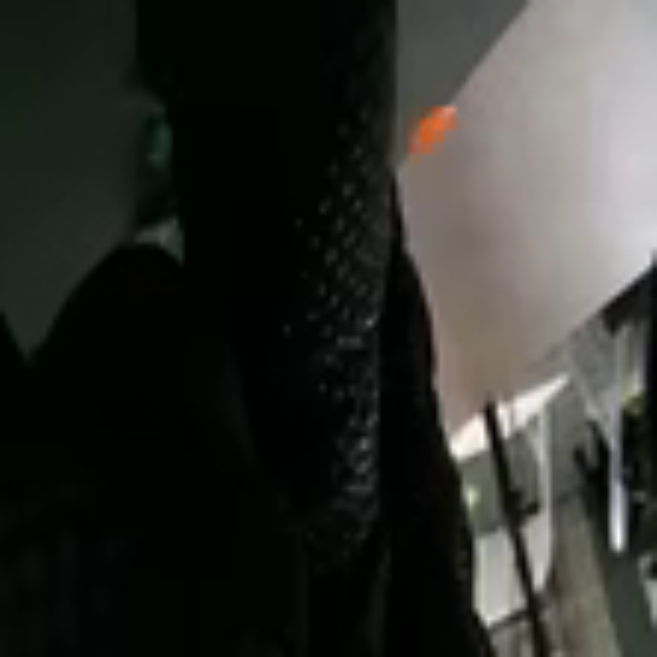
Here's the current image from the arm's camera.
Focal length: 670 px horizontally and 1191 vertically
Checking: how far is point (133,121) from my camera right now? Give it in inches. 5.6 in, roughly.
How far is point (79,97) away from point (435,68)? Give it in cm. Approximately 9.1 cm.
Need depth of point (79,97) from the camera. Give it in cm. I'd estimate 13.2 cm.
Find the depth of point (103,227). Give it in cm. Roughly 16.0 cm from the viewpoint.
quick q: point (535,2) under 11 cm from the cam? nope
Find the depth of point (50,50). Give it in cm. Approximately 12.1 cm.
